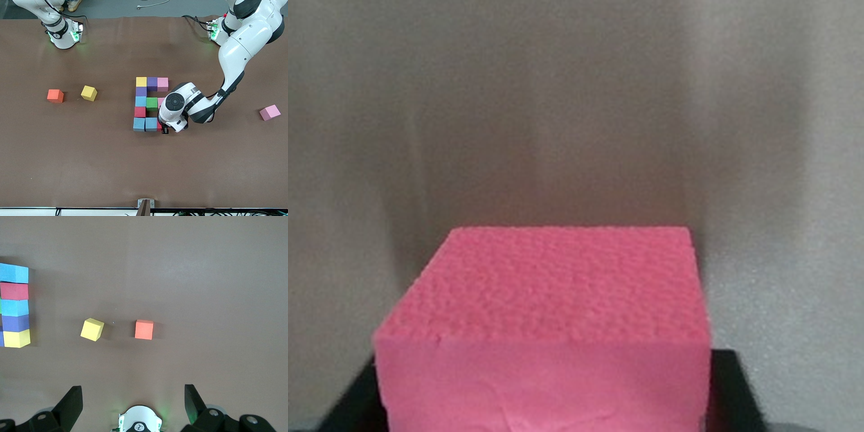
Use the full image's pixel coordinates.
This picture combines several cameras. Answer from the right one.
<question>how much distance between gripper fingers and the red block at (544, 394)
Tell me briefly.</question>
<answer>4.6cm from the fingertips.</answer>
